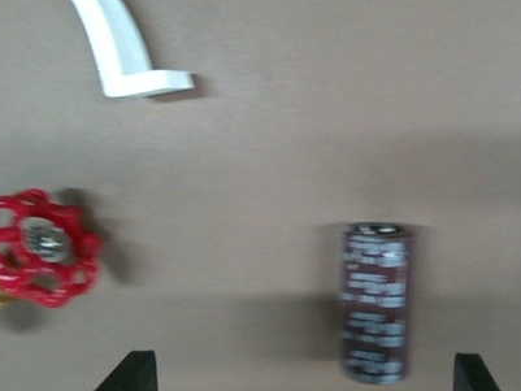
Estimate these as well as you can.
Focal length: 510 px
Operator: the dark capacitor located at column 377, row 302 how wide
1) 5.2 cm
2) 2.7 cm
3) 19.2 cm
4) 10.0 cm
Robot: 2
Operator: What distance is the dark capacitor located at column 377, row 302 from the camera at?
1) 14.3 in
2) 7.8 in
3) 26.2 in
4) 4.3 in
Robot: 2
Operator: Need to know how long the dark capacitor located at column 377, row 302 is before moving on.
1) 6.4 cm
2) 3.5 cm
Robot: 1
